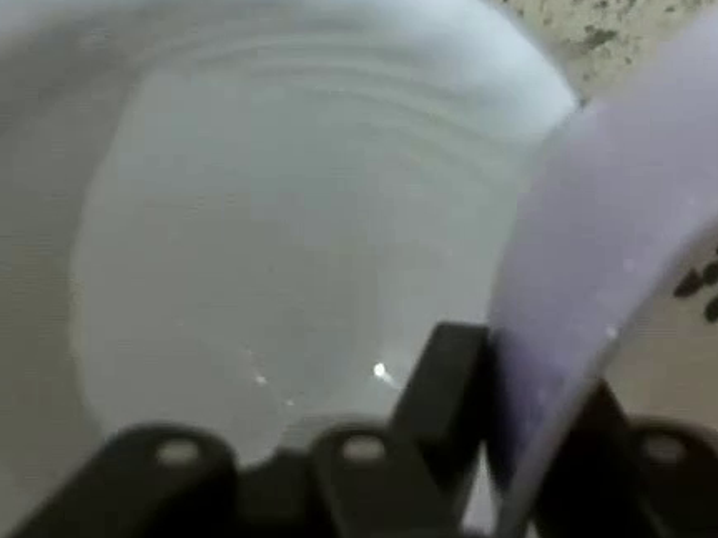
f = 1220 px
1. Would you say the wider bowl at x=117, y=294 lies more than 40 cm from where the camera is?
No.
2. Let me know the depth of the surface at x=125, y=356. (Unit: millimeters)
261 mm.
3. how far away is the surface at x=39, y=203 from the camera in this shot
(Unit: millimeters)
236 mm.
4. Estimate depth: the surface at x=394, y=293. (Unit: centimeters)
27.6 cm.
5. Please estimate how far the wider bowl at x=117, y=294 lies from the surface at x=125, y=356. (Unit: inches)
0.6 in.
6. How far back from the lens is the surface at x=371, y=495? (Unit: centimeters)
11.9 cm.
